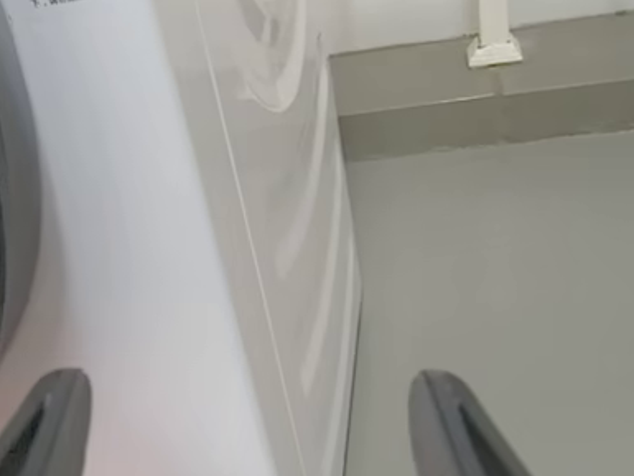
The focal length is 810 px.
[request] What's the range from the camera to pixel (443, 325)?
A: 54.3 cm
B: 32.3 cm
C: 91.3 cm
D: 19.2 cm
[reply] C: 91.3 cm
[request] From the camera, how far is pixel (414, 320)?
A: 92.6 cm
B: 184.5 cm
C: 732.0 cm
D: 367.5 cm
[reply] A: 92.6 cm
[request] Next, the distance between pixel (443, 325) and pixel (331, 284).
A: 22.1 cm
B: 10.0 cm
[reply] A: 22.1 cm
[request] In terms of distance to the camera, which is greater: pixel (135, 231) or pixel (331, 284)?
A: pixel (331, 284)
B: pixel (135, 231)
[reply] A: pixel (331, 284)
